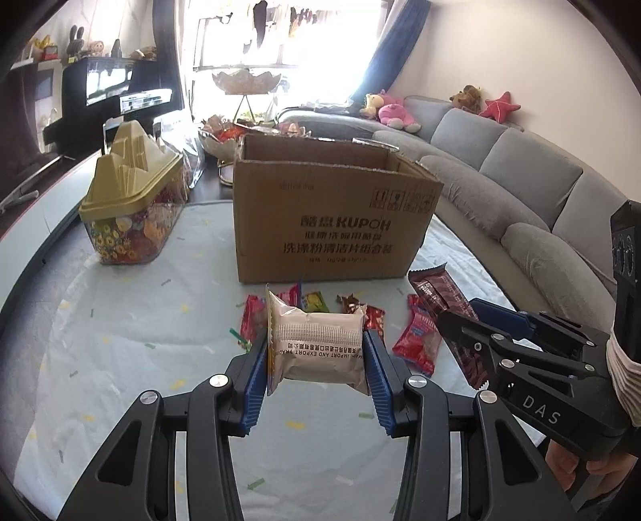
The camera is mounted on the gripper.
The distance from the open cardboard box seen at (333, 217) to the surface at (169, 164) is 293 millimetres.
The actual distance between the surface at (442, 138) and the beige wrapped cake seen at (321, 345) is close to 2220 millimetres.
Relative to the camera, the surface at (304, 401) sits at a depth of 196 millimetres.
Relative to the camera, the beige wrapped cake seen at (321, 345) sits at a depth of 99 millimetres.
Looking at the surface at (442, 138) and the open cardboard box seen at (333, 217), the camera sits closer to the open cardboard box seen at (333, 217).
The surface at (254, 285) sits 293 millimetres from the camera.
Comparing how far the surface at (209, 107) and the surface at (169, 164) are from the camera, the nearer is the surface at (169, 164).
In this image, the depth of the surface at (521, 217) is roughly 767 millimetres.
